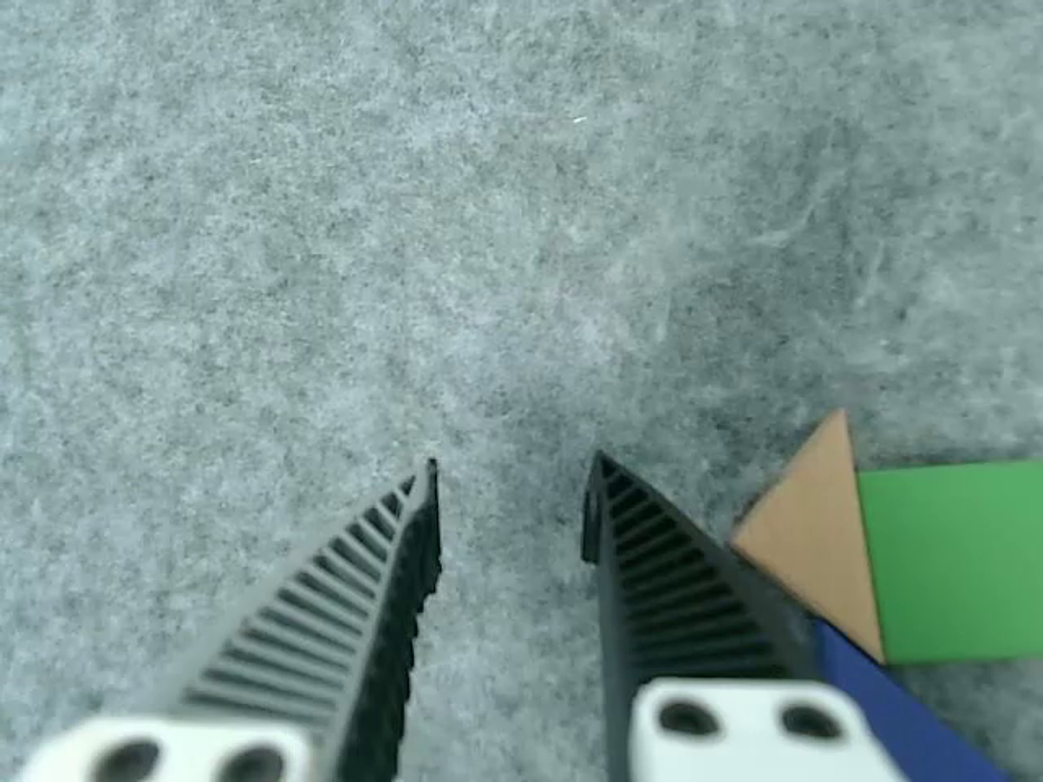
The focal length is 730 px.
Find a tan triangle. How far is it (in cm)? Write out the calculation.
Location: (802, 533)
Endpoints: (742, 554), (864, 535)
Size in the image = sqrt((864 - 742)^2 + (554 - 535)^2) = 123 px
Physical size ≈ 2.3 cm
Depth = focal length * physical size / size in the image = 730 * 2.3 / 123 = 13.7 cm
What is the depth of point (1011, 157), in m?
0.161
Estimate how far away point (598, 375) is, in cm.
16.2
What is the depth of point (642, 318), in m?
0.164
